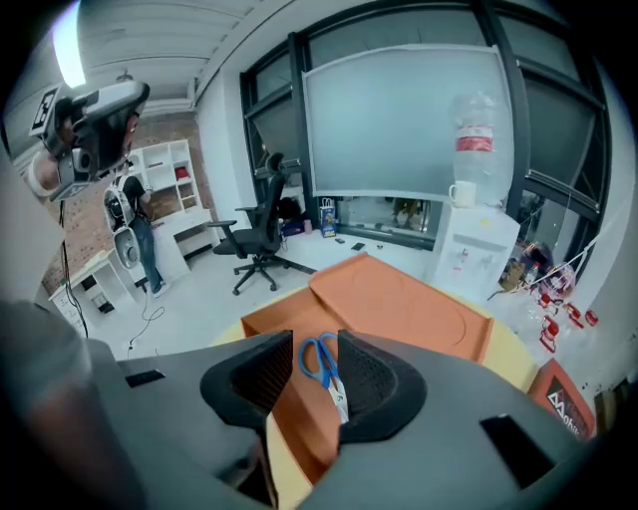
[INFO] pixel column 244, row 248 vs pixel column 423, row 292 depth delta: 103.1 cm
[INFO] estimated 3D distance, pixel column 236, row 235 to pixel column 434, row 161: 178.7 cm
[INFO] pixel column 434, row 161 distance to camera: 79.4 cm
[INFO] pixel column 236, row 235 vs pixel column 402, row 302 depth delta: 120.8 cm
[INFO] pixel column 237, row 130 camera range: 143.1 cm
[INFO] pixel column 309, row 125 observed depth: 114.3 cm
